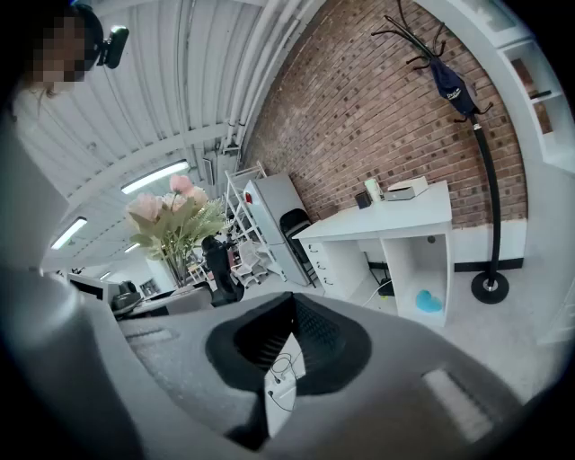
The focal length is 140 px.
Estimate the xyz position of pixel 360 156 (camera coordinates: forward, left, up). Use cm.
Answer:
(104.0, -63.2, 61.8)

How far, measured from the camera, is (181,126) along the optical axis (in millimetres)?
1465

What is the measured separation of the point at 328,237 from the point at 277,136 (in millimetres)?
1608

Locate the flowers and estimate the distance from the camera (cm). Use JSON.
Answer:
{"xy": [177, 221], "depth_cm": 16.1}

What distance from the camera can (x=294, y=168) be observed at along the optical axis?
1.77 m

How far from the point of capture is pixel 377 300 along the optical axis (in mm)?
982

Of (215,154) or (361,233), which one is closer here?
(361,233)

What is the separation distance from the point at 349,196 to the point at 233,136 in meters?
2.18

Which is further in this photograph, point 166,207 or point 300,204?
point 300,204

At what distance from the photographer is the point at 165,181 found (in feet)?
7.61

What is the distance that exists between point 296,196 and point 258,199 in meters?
0.54

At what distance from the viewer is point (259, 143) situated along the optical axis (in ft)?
6.88

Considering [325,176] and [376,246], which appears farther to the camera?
[325,176]

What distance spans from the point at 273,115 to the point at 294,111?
42.0 centimetres

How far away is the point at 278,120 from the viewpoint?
1.53 meters

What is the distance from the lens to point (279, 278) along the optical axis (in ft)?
7.96

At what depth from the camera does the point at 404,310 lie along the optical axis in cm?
71.0

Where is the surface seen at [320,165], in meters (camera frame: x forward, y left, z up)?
(1.430, -0.353, 0.686)
